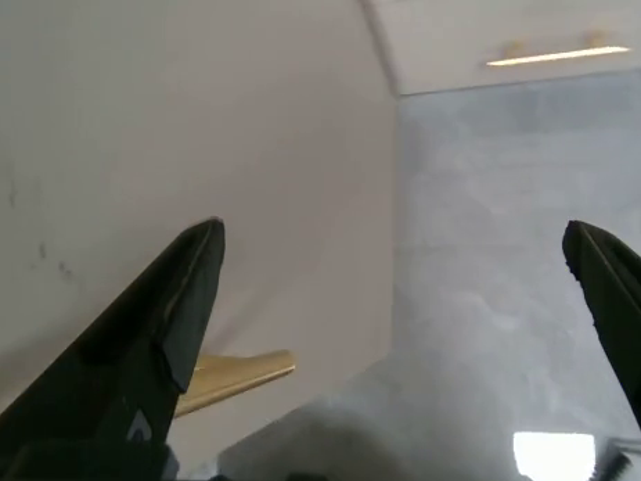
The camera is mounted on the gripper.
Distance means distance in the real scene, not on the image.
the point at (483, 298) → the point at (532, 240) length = 13cm
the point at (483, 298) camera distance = 72cm
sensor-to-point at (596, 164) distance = 71cm
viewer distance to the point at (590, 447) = 65cm
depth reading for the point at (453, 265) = 75cm
